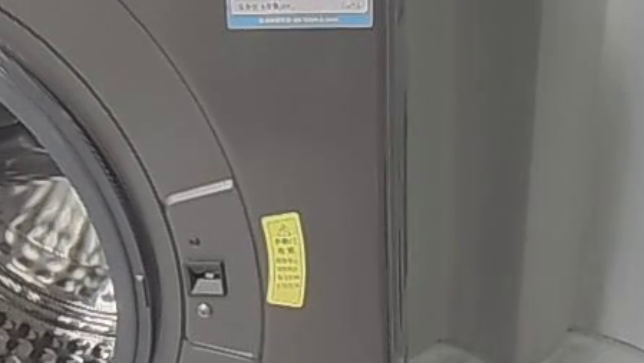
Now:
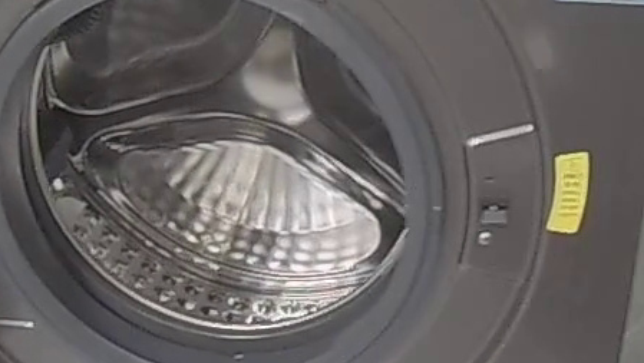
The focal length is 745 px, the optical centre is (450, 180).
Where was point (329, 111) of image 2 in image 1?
hidden
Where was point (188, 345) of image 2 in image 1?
out of view
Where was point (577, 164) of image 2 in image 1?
[287, 226]
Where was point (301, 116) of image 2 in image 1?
hidden
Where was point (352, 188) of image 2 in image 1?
hidden
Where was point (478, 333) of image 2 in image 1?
out of view
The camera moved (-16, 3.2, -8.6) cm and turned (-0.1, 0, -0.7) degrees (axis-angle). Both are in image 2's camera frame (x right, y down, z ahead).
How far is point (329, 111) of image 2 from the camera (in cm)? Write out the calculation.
Same point in image 1: hidden, so can't triangulate
Depth by eye ≈ 72.0 cm
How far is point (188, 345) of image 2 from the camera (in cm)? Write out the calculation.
Same point in image 1: out of view, so can't triangulate
Depth by eye ≈ 56.8 cm
